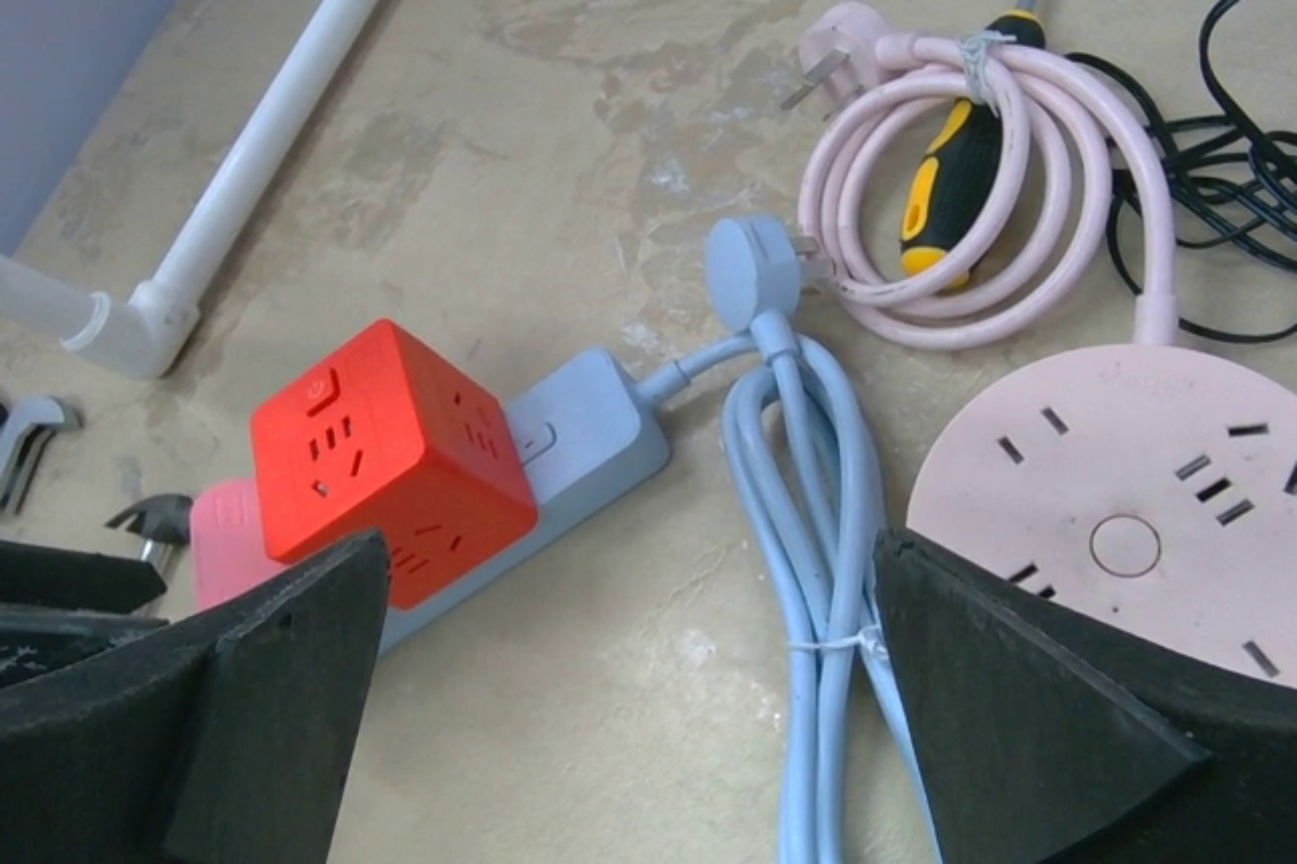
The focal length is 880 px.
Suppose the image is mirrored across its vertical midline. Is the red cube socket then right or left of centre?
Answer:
right
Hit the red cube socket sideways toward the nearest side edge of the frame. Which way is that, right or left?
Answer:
left
